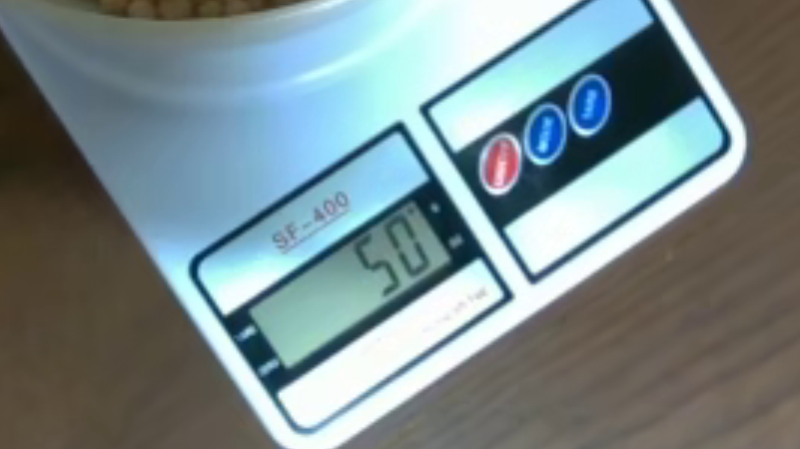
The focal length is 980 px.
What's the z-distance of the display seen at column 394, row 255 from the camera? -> 25.4 cm
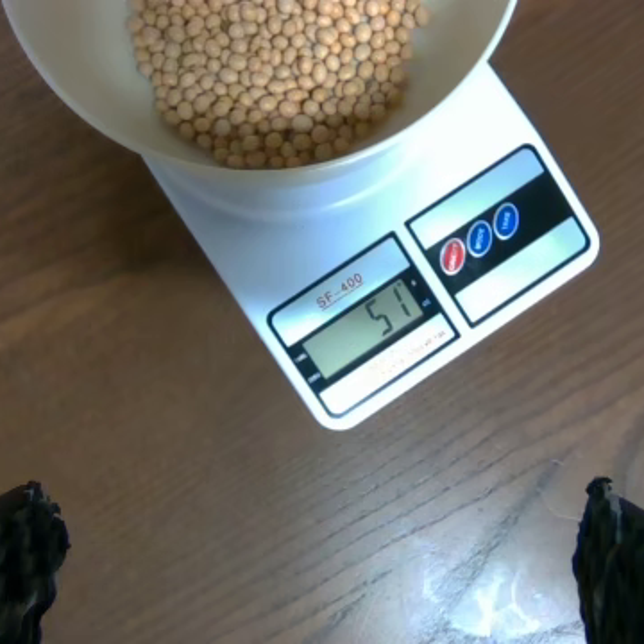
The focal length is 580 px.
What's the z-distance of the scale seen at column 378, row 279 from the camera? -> 25.3 cm
